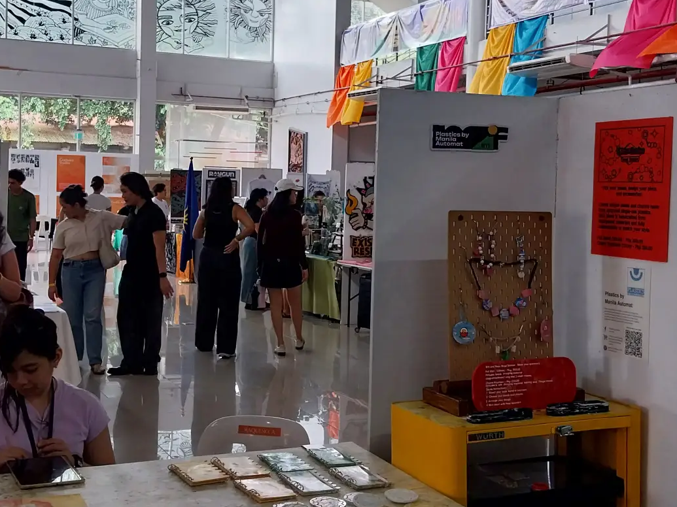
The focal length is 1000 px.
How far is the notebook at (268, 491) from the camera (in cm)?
270.0
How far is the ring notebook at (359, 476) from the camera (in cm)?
284.3
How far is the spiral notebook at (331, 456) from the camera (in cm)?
311.0
